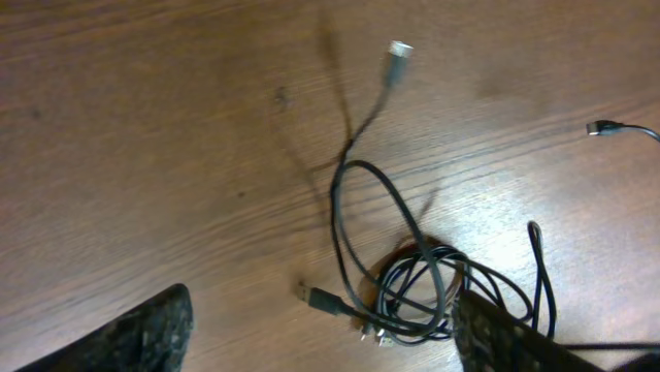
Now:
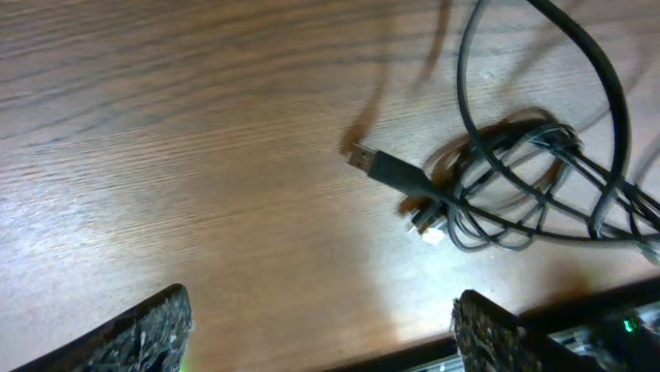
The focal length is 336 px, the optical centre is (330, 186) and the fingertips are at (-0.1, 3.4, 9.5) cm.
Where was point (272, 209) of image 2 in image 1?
[258, 335]
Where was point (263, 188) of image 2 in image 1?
[247, 320]
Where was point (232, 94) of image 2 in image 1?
[220, 263]
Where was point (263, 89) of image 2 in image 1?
[238, 257]
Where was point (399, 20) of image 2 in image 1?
[304, 208]
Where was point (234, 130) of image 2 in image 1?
[224, 284]
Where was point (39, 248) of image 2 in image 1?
out of view
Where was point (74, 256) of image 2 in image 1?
out of view
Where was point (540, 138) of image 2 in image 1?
[428, 254]
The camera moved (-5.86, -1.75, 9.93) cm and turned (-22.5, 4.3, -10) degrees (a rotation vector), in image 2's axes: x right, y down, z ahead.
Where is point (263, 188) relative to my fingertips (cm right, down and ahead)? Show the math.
Same point in image 1: (247, 320)
Lens distortion: small
Corrected for the turn = (247, 320) rotated by (22.5, -4.3, 10) degrees = (216, 166)
Shift in x = 216 - 263 = -47 px
Pixels from centre = 216 - 330 = -114 px
Depth = (focal length * move right - pixels from centre * move ahead) / shift = (336 * (-5.86) - (-114) * 9.93) / (-47) = (-1968.96 - (-1132.02)) / (-47) = -836.94 / (-47) = 17.8 cm
Right of the camera = (x - centre x) * depth / focal length = (263 - 330) * 17.8 / 336 = -3.5 cm
Down from the camera = (y - centre y) * depth / focal length = (188 - 186) * 17.8 / 336 = 0.1 cm
From the fingertips = (right, down, depth) - fingertips = (-3.5, 0.1, 17.8) - (-0.1, 3.4, 9.5) = (-3.4, -3.3, 8.3) cm
Would the fingertips close on that exact spot? no
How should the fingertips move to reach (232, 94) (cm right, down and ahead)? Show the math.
Same point in image 1: (220, 263)
Lens distortion: small
Corrected for the turn = (220, 263) rotated by (22.5, -4.3, 10) degrees = (191, 107)
Shift in x = 191 - 232 = -41 px
Pixels from centre = 191 - 330 = -139 px
Depth = (focal length * move right - pixels from centre * move ahead) / shift = (336 * (-5.86) - (-139) * 9.93) / (-41) = (-1968.96 - (-1380.27)) / (-41) = -588.69 / (-41) = 14.4 cm
Right of the camera = (x - centre x) * depth / focal length = (232 - 330) * 14.4 / 336 = -4.2 cm
Down from the camera = (y - centre y) * depth / focal length = (94 - 186) * 14.4 / 336 = -3.9 cm
From the fingertips = (right, down, depth) - fingertips = (-4.2, -3.9, 14.4) - (-0.1, 3.4, 9.5) = (-4.1, -7.3, 4.9) cm
Would the fingertips close on that exact spot? no
